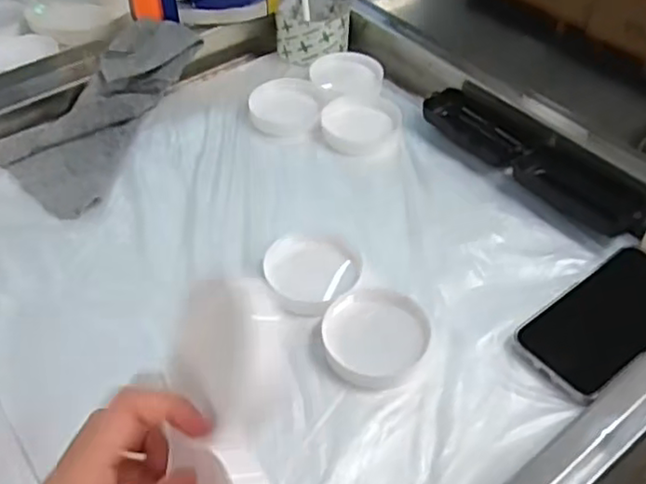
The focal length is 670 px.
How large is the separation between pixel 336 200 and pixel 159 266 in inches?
6.49

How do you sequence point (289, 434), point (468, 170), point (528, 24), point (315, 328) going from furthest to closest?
point (528, 24) > point (468, 170) > point (315, 328) > point (289, 434)

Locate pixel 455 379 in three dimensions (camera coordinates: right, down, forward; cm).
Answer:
(9.2, 9.6, 46.7)

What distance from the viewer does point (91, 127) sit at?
661 millimetres

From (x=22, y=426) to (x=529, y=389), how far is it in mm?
345

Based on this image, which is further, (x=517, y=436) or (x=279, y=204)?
(x=279, y=204)

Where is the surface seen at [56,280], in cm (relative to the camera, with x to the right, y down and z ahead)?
(-21.4, 3.1, 53.8)

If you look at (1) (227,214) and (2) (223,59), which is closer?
(1) (227,214)

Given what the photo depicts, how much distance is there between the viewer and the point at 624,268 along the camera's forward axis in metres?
0.52

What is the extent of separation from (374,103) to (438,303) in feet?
0.86

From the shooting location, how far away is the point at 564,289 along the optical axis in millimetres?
508

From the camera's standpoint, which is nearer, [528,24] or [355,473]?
[355,473]

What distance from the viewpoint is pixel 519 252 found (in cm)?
55.0

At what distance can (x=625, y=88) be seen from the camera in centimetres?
206.7

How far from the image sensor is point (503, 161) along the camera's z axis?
62.1 centimetres

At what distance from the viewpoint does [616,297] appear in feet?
1.62

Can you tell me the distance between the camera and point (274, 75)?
74.1 centimetres

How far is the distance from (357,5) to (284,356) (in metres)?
0.47

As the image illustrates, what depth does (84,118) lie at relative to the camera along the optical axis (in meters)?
0.66

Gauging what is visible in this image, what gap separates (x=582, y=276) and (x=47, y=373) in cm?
40.8

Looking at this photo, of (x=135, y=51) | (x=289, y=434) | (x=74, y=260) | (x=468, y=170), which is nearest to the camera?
(x=289, y=434)

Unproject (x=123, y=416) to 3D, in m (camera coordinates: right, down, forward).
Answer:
(-0.084, 0.074, 0.283)

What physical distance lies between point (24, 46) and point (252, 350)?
0.51 m
